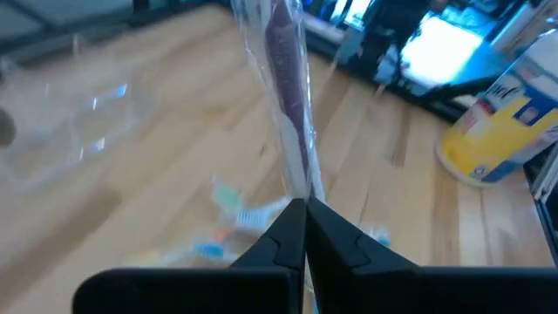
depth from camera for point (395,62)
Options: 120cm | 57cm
57cm
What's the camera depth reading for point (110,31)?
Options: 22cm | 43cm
43cm
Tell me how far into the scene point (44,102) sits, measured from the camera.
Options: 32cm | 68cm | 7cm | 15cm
32cm
